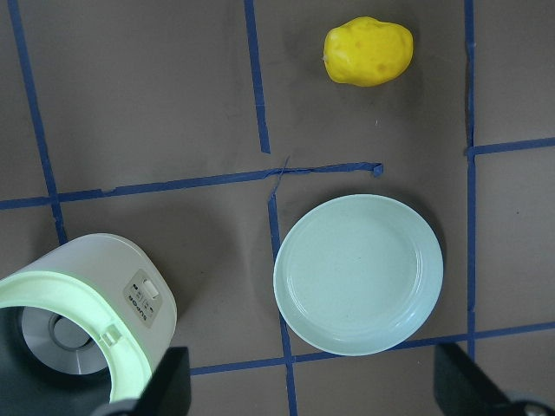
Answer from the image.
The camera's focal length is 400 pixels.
For a 50 mm opening, is the yellow potato at (368, 51) narrow enough? (yes/no) No
Depth estimate for the yellow potato at (368, 51), please. It's about 387 mm away.
